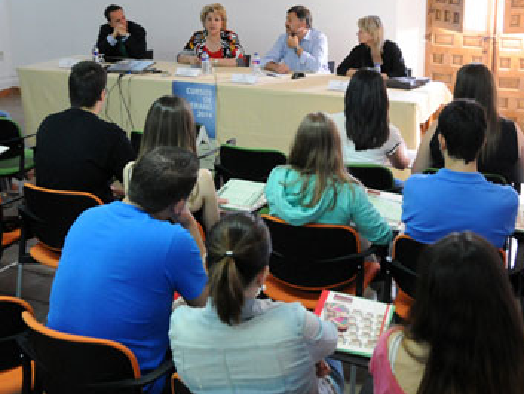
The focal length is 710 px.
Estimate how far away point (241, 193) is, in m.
3.16
